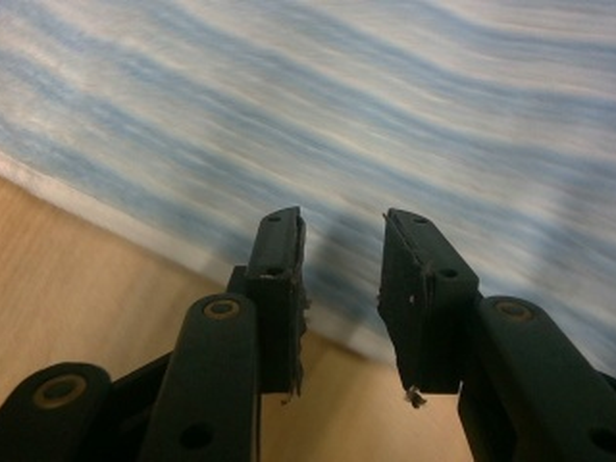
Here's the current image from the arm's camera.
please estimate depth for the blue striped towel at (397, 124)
134 mm
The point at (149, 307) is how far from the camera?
129 mm
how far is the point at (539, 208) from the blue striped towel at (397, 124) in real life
52 mm
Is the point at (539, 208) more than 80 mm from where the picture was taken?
yes
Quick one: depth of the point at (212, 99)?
135 mm
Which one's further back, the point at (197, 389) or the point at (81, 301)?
the point at (81, 301)
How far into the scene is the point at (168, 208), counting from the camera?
132 mm
